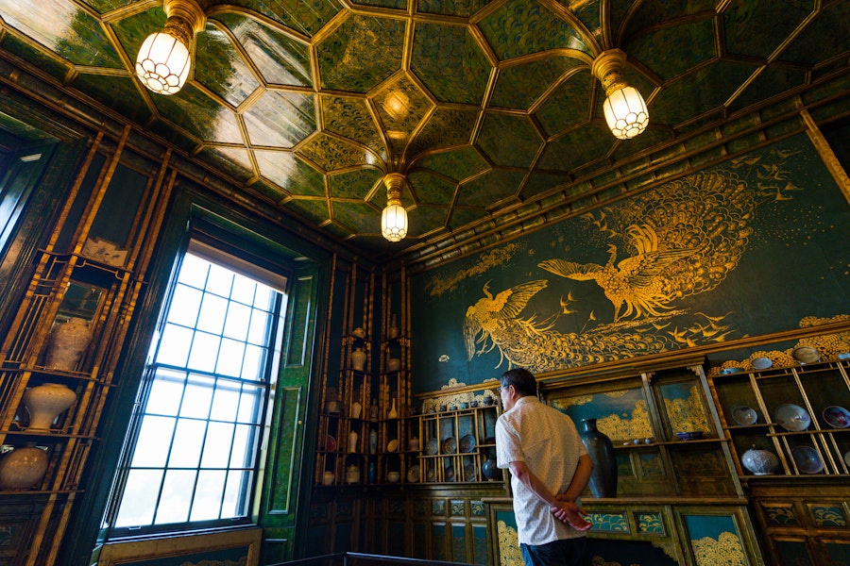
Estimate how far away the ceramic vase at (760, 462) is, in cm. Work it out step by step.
Endpoints: (740, 460), (779, 460)
Real size ≈ 32.3 cm
Apparent size = 779 - 740 = 39 px
Focal length ≈ 420 px
Distance from the camera = focal length * real size / apparent size = 420 * 32.3 / 39 = 347.8 cm
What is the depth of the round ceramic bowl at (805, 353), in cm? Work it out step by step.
Endpoints: (792, 355), (821, 355)
Real size ≈ 25.0 cm
Apparent size = 821 - 792 = 29 px
Distance from the camera = focal length * real size / apparent size = 420 * 25.0 / 29 = 362.1 cm
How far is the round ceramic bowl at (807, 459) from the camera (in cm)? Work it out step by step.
Endpoints: (793, 459), (822, 459)
Real size ≈ 23.2 cm
Apparent size = 822 - 793 = 29 px
Distance from the camera = focal length * real size / apparent size = 420 * 23.2 / 29 = 336.0 cm
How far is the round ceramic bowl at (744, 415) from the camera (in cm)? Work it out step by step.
Endpoints: (731, 416), (758, 416)
Real size ≈ 23.6 cm
Apparent size = 758 - 731 = 27 px
Distance from the camera = focal length * real size / apparent size = 420 * 23.6 / 27 = 367.1 cm
